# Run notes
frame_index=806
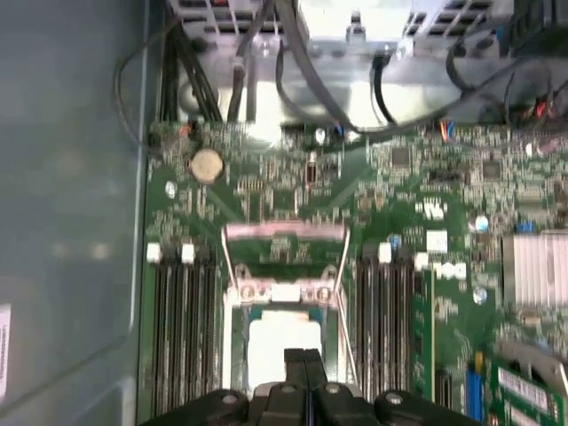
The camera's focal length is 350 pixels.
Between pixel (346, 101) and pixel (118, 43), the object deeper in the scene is pixel (346, 101).
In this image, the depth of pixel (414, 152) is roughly 22.5 centimeters.
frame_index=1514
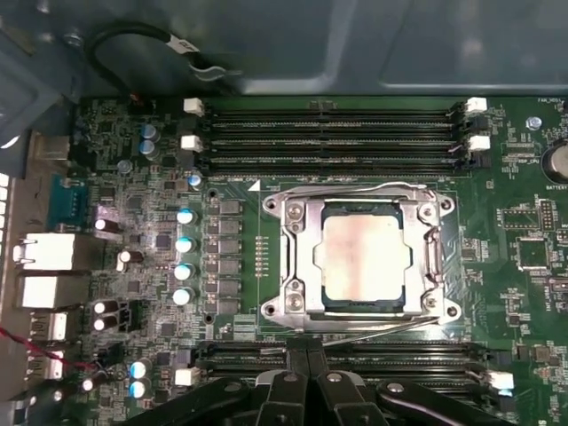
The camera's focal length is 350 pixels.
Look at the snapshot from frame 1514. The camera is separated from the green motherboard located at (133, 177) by 19.4 centimeters.
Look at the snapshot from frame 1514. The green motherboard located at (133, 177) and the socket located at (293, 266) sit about 10.1 centimeters from each other.
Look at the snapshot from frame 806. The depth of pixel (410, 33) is 23.2 centimeters.
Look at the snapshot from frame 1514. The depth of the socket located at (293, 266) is 18.1 centimeters.
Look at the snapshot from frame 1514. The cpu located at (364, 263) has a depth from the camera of 17.7 centimeters.
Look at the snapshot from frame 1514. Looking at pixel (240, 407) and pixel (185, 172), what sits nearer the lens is pixel (240, 407).
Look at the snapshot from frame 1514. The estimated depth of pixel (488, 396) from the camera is 16.2 centimeters.
